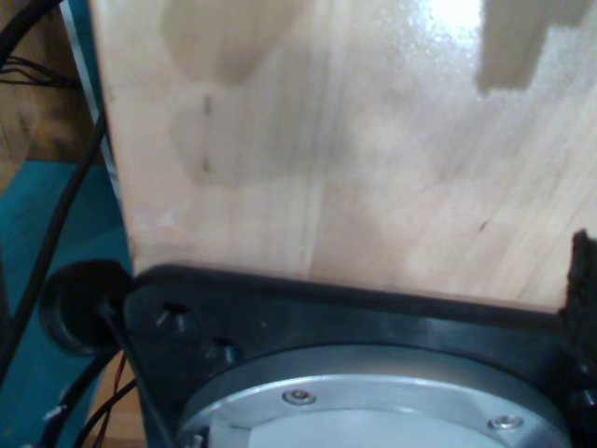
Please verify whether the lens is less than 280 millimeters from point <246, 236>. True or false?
True
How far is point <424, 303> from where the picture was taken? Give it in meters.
The depth is 0.13 meters.
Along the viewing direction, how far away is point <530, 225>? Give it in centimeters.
Close to 11 centimeters.
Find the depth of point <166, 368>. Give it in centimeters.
15 centimeters from the camera.
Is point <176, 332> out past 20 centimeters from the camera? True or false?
False
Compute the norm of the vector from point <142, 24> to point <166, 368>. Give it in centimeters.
I'd say 9 centimeters.
